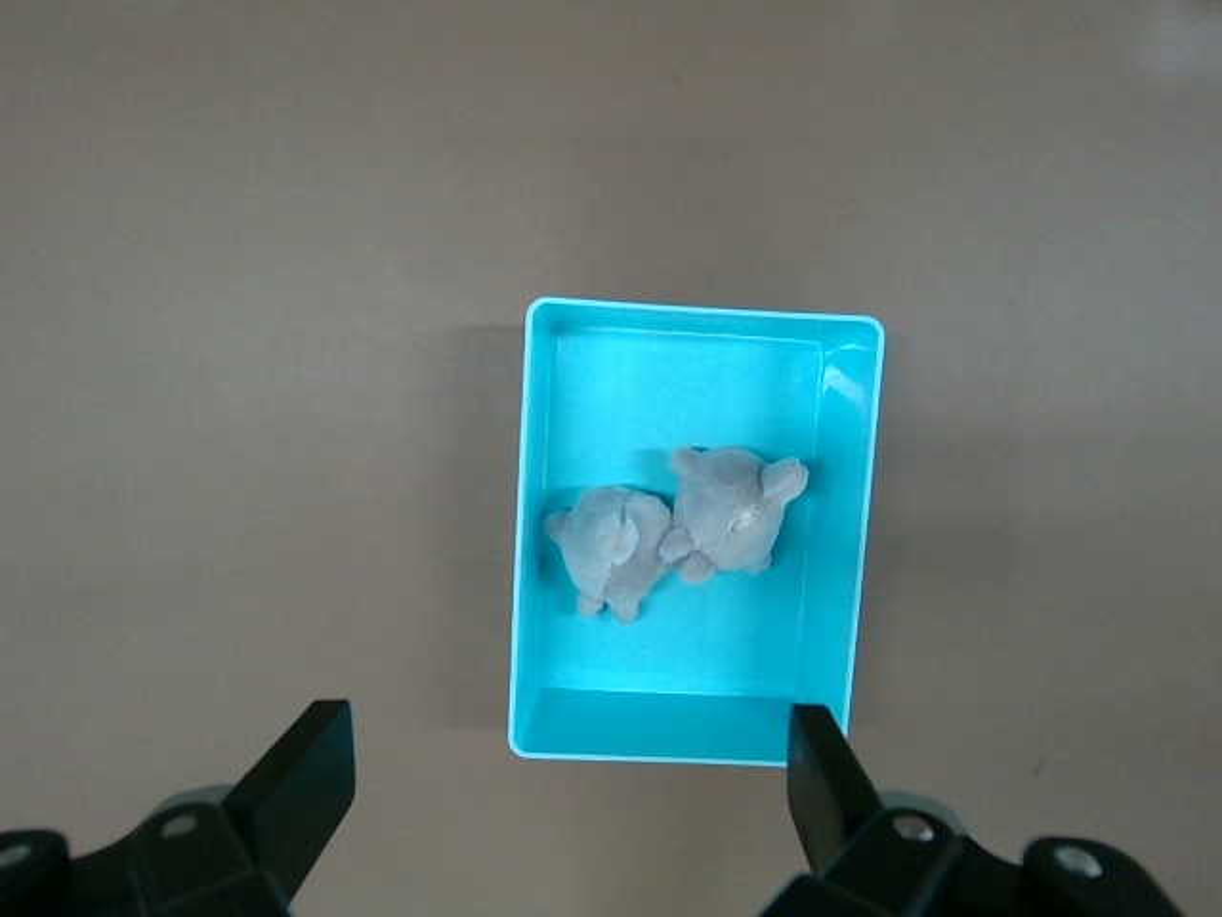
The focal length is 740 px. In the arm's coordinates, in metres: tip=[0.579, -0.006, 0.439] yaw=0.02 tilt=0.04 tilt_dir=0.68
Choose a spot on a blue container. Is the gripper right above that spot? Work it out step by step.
Blue container: at (833, 537)
Where the gripper would land: (589, 517)
Gap right in the picture: about 0.187 m
Gap up in the picture: about -0.024 m
Picture right, in the arm's axes = (cos(yaw), sin(yaw)) = (cos(0.02), sin(0.02)) = (1.000, 0.020)
Picture up, in the arm's axes = (-sin(yaw), cos(yaw)) = (-0.020, 1.000)
Move = gap right * picture right + gap up * picture up = 0.187 * (1.000, 0.020) + (-0.024) * (-0.020, 1.000) = (0.187, -0.020) m
Goal = tip + move = (0.579, -0.006) + (0.187, -0.020) = (0.766, -0.026) m
Distance to move = sqrt(0.187^2 + (-0.020)^2) = 0.188 m
Lined up (within 0.02 m)? 0.188 >= 0.02, so no
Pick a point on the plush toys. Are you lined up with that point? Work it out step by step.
Plush toys: at (673, 526)
Where the gripper would land: (589, 517)
Gap right in the picture: about 0.062 m
Gap up in the picture: about -0.010 m
Picture right, in the arm's axes = (cos(yaw), sin(yaw)) = (cos(0.02), sin(0.02)) = (1.000, 0.020)
Picture up, in the arm's axes = (-sin(yaw), cos(yaw)) = (-0.020, 1.000)
Move = gap right * picture right + gap up * picture up = 0.062 * (1.000, 0.020) + (-0.010) * (-0.020, 1.000) = (0.062, -0.009) m
Goal = tip + move = (0.579, -0.006) + (0.062, -0.009) = (0.641, -0.015) m
Distance to move = sqrt(0.062^2 + (-0.009)^2) = 0.063 m
Lined up (within 0.02 m)? 0.063 >= 0.02, so no
